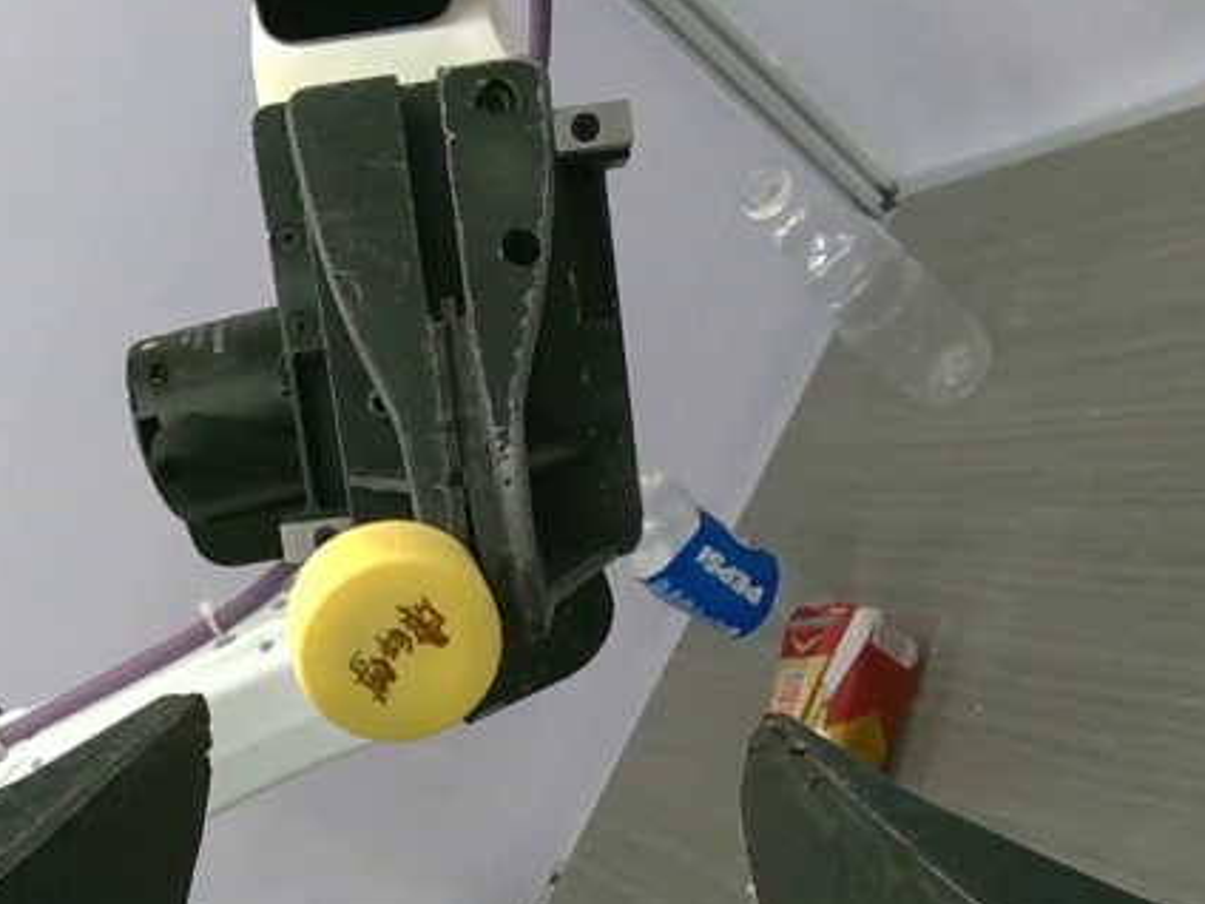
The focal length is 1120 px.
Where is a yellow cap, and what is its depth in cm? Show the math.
Position in the image: (393, 615)
Edges: (358, 527), (427, 735)
Apparent size = √((427 − 358)² + (735 − 527)²) = 219 px
Physical size ≈ 3.0 cm
Distance = focal length × physical size / apparent size = 1120 × 3.0 / 219 = 15.3 cm
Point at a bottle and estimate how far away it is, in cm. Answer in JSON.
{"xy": [899, 319], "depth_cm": 69.6}
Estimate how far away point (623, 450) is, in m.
0.237
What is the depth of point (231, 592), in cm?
78.7
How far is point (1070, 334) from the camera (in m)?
0.680
